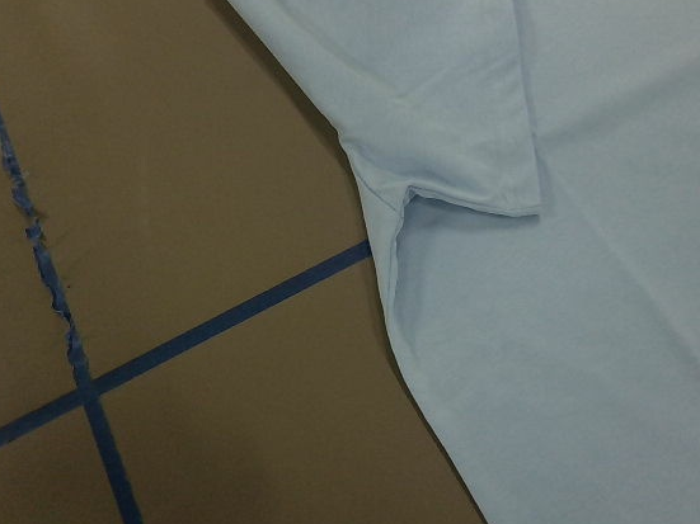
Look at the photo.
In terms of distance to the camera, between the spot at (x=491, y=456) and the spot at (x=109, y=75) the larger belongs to the spot at (x=109, y=75).
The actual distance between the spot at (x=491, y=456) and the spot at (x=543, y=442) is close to 2.8 cm.
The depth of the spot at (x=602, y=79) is 36.7 cm.
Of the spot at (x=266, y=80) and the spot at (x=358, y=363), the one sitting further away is the spot at (x=266, y=80).
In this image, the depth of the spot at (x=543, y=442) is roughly 30.6 cm.
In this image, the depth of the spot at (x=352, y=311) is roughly 33.8 cm.
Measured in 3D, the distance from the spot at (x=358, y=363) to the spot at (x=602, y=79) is 23.3 cm.
